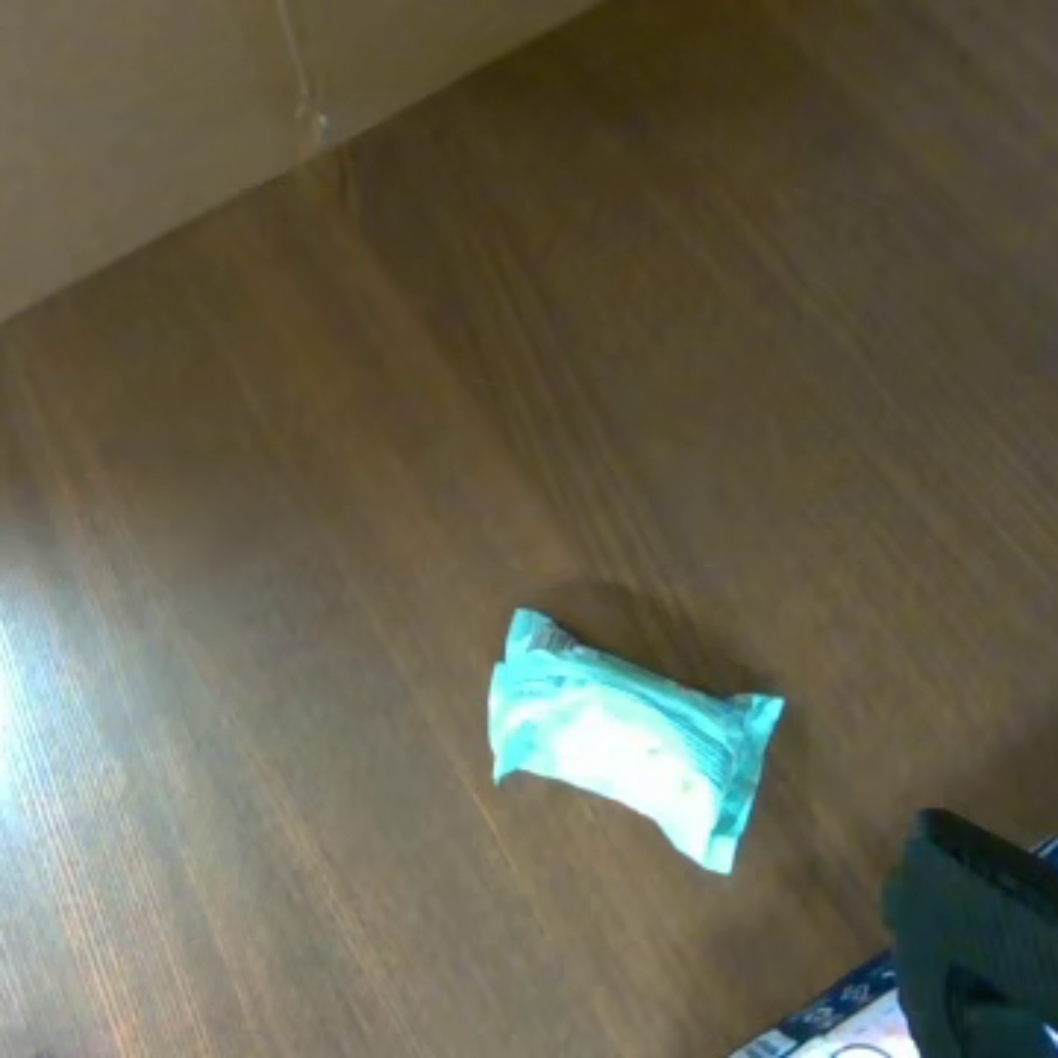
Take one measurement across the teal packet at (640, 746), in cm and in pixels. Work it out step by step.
Actual span: about 11.4 cm
Opposite edges: (489, 694), (755, 787)
Span in the image = sqrt((755 - 489)^2 + (787 - 694)^2) = 282 px
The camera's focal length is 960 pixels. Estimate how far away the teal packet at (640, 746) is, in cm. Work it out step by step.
Depth = focal length * actual span / span in the image = 960 * 11.4 / 282 = 38.8 cm
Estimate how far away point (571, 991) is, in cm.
39.2
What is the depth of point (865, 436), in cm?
46.1
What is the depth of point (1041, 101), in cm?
51.5
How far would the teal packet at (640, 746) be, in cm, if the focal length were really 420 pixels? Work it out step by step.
Depth = focal length * actual span / span in the image = 420 * 11.4 / 282 = 17.0 cm
